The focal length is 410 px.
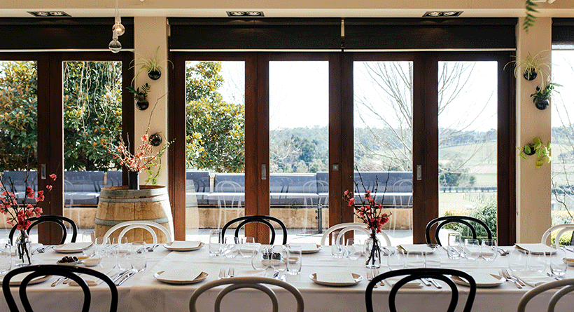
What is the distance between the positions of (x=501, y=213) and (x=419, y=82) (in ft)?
5.05

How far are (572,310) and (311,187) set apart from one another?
8.82 ft

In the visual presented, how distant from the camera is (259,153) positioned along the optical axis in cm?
419

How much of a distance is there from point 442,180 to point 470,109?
0.77m

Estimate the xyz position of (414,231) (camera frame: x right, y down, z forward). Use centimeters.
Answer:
(129, 75, 418)

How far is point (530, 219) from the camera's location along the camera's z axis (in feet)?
13.0

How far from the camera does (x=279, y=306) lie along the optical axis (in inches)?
71.6

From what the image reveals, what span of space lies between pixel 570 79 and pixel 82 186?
503 cm

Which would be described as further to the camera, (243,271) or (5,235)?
(5,235)

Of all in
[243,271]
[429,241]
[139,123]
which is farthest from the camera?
[139,123]

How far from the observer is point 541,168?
397 centimetres

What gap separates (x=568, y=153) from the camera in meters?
4.14

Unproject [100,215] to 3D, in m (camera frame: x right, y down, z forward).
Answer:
(-1.38, 0.44, 3.07)

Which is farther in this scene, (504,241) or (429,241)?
(504,241)

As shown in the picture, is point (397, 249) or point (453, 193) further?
point (453, 193)

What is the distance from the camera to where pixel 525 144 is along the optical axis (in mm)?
3990

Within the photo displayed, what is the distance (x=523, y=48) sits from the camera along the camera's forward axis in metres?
4.00

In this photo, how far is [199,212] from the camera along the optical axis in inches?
168

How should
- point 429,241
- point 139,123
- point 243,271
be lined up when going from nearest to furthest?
point 243,271 → point 429,241 → point 139,123

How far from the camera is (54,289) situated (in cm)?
180

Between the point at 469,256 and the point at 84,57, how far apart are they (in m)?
3.94

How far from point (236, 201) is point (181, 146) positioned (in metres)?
0.79

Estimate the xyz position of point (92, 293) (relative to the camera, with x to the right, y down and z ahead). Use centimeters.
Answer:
(-85, 59, 180)
